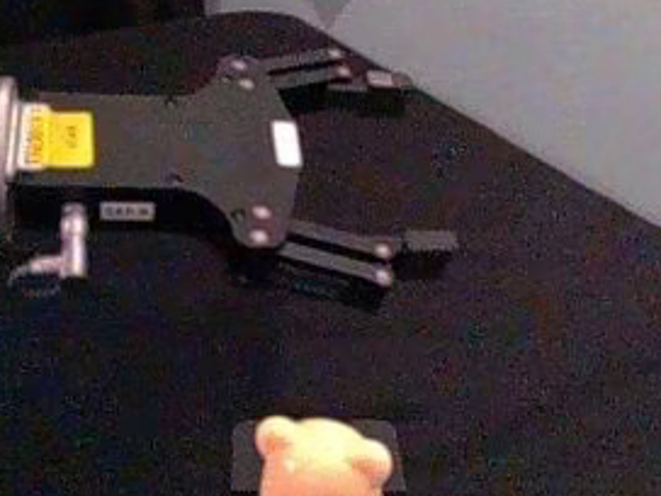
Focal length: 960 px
Question: From the camera's point of view, is point (x=584, y=54) more than 53 in away?
Answer: No.

Question: distance from camera to point (x=555, y=370)?
Answer: 17.7 in.

Question: Which one is deeper in the image, point (x=613, y=455) or point (x=49, y=285)?
Answer: Point (x=613, y=455).

Question: Kindly provide the distance between point (x=584, y=54) and point (x=613, y=455).
Answer: 10.7 in.

Question: Looking at this photo, is point (x=424, y=356) or point (x=253, y=275) farther from where the picture was taken?
Answer: Point (x=424, y=356).

Question: how far between point (x=253, y=275) and point (x=78, y=380)
Answer: 5.4 in.

Question: What's the z-distance of point (x=78, y=380) from the camera?
Answer: 16.5 in.

